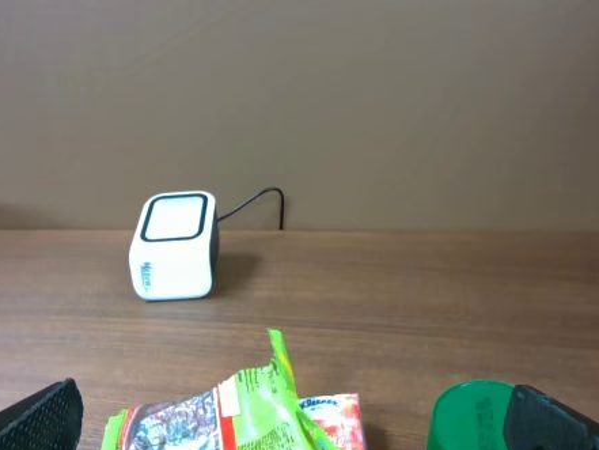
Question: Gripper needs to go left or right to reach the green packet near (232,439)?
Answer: Easy: left.

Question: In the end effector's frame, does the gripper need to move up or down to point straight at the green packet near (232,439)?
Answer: It's down.

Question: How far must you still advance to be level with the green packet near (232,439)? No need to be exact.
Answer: Around 12 cm forward.

